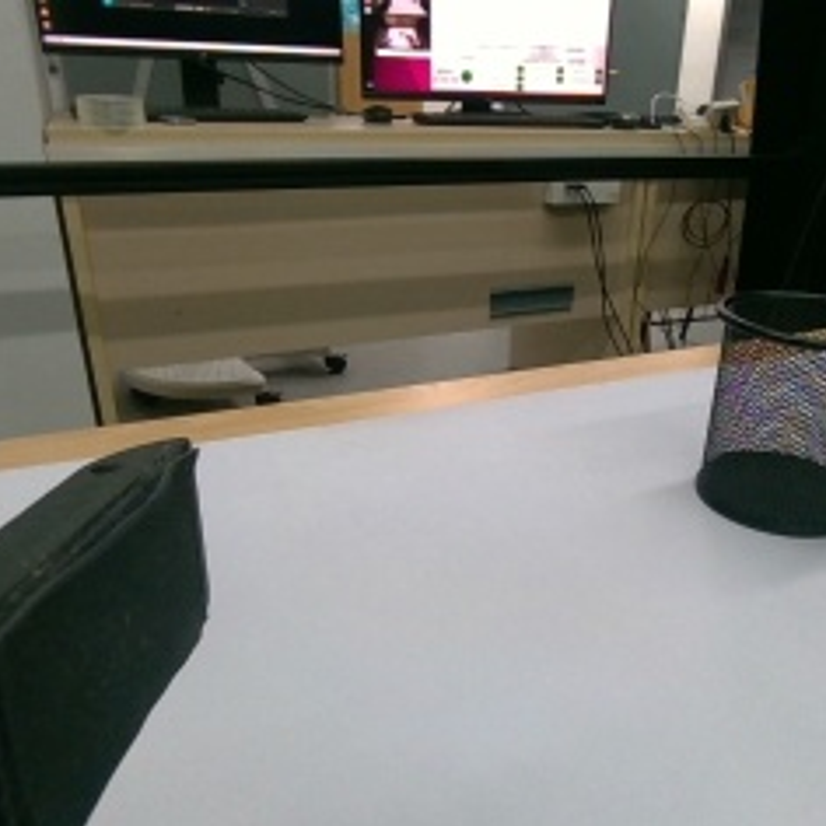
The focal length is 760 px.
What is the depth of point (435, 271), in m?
1.598
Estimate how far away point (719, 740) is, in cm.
24.5
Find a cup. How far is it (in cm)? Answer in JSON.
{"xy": [813, 344], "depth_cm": 32.3}
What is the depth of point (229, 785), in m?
0.224
